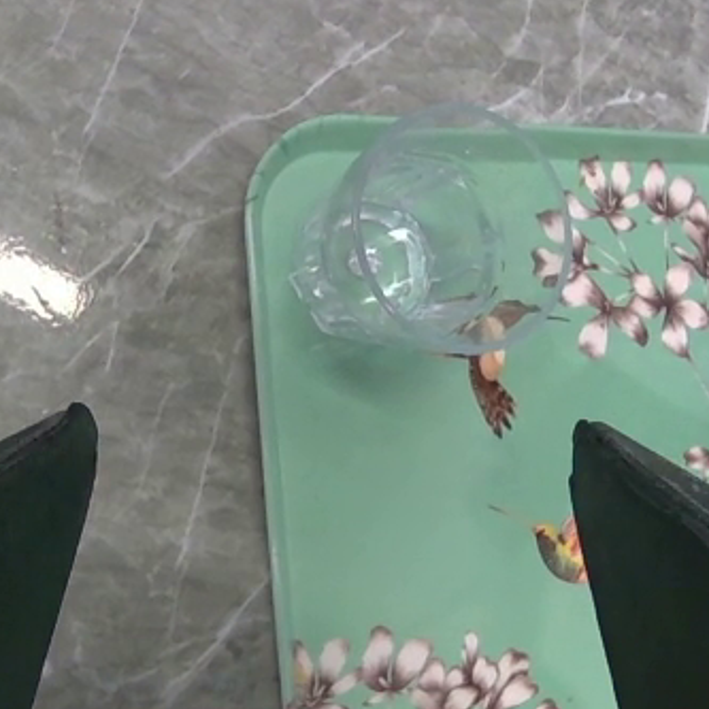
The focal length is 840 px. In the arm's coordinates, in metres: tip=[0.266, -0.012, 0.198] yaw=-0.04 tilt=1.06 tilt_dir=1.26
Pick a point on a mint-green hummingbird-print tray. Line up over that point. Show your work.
Mint-green hummingbird-print tray: at (448, 705)
Where the gripper would land: (136, 434)
Gap right in the image ≈ 0.137 m
Gap up in the image ≈ -0.116 m
Image right, in the arm's axes = (cos(yaw), sin(yaw)) = (cos(-0.04), sin(-0.04)) = (0.999, -0.040)
Image up, in the arm's axes = (-sin(yaw), cos(yaw)) = (0.040, 0.999)
Move = gap right * image right + gap up * image up = 0.137 * (0.999, -0.040) + (-0.116) * (0.040, 0.999) = (0.132, -0.121) m
Goal = tip + move = (0.266, -0.012) + (0.132, -0.121) = (0.398, -0.133) m
Distance to move = sqrt(0.132^2 + (-0.121)^2) = 0.179 m
Lined up before the move (within 0.02 m)? 0.179 >= 0.02, so no
